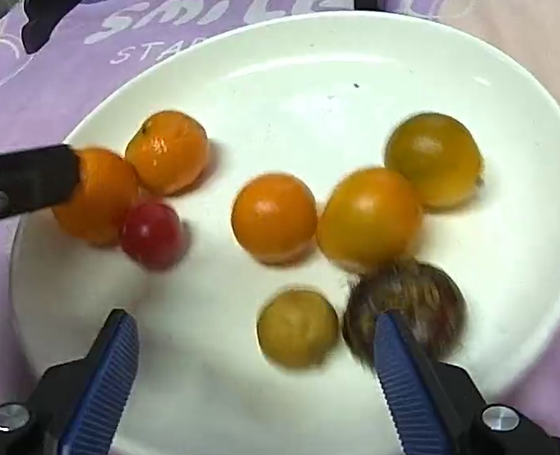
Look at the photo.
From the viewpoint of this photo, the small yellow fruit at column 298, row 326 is 7 in away.
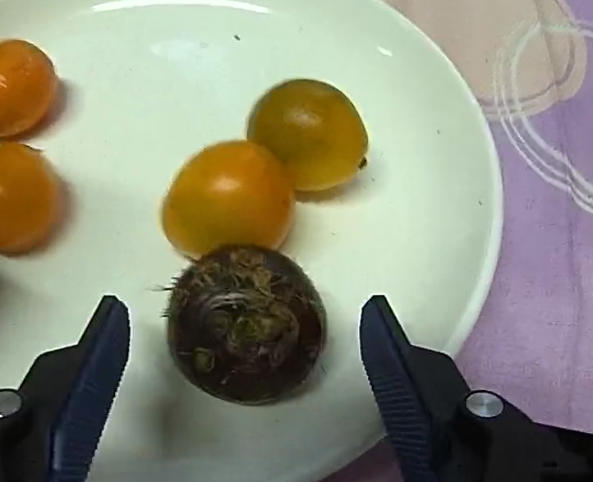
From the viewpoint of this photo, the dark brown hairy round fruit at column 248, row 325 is 5 in away.
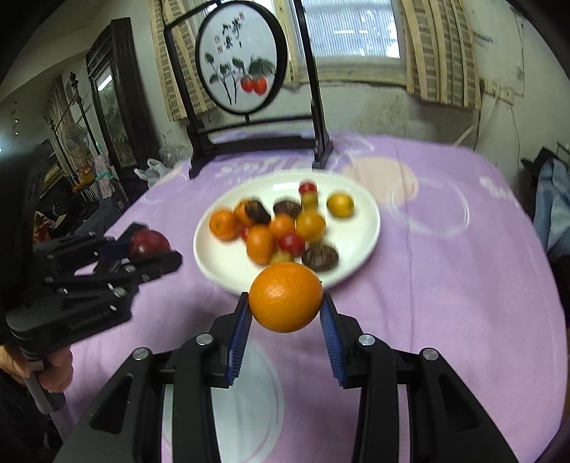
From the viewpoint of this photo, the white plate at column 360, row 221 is 11 in away.
